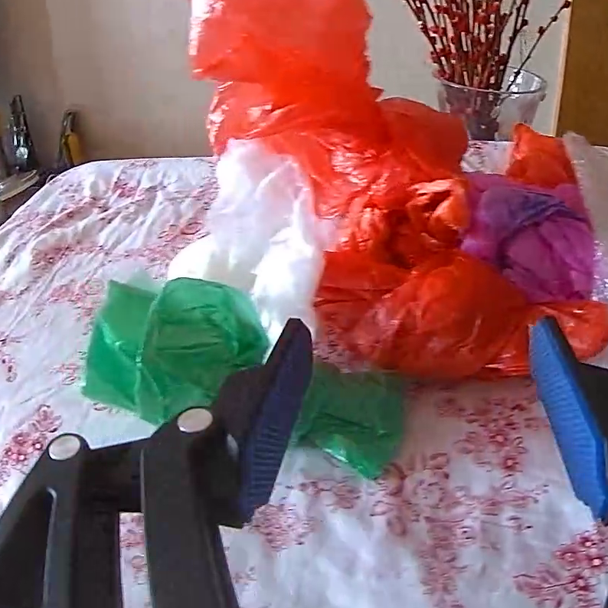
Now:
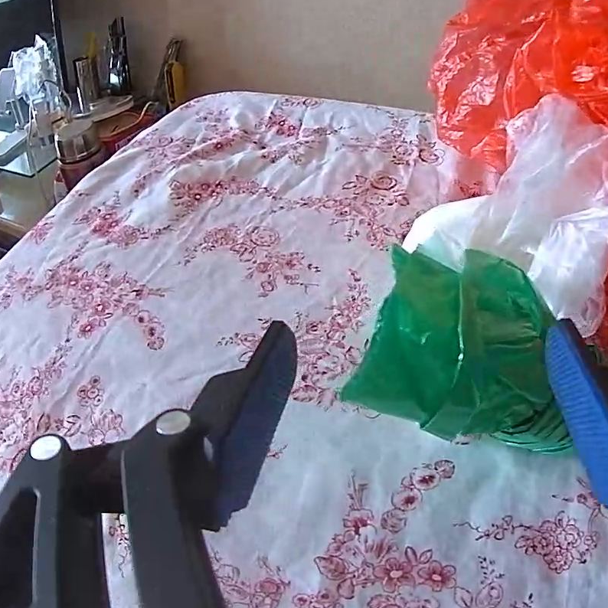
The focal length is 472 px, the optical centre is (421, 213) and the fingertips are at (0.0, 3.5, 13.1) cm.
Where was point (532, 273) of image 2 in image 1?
[254, 291]
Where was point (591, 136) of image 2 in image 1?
[272, 166]
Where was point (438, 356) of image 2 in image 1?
[131, 359]
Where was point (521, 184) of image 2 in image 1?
[230, 215]
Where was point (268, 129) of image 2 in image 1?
[113, 193]
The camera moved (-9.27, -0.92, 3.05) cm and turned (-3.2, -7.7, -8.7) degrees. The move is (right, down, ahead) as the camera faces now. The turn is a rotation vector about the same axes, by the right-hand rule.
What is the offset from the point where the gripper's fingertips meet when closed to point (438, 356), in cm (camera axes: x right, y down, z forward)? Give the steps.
In image 1: (131, 359)
Lens distortion: too large to triangulate
Depth by eye: about 11.8 cm
Right of the camera = (x - centre x) * depth / focal length = (438 - 421) * 11.8 / 472 = 0.4 cm
Down from the camera = (y - centre y) * depth / focal length = (356 - 213) * 11.8 / 472 = 3.6 cm
From the fingertips = (right, down, depth) - fingertips = (0.4, 3.6, 11.8) - (0.0, 3.5, 13.1) = (0.4, 0.1, -1.3) cm
Is that point where the fingertips would close? yes
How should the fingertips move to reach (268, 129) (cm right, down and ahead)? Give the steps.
In image 1: (113, 193)
Lens distortion: too large to triangulate
Depth by eye: about 33.7 cm
Right of the camera: about -11.5 cm
Down from the camera: about -6.4 cm
From the fingertips = (right, down, depth) - fingertips = (-11.5, -6.4, 33.7) - (0.0, 3.5, 13.1) = (-11.5, -9.9, 20.6) cm
Is that point where the fingertips would close? no
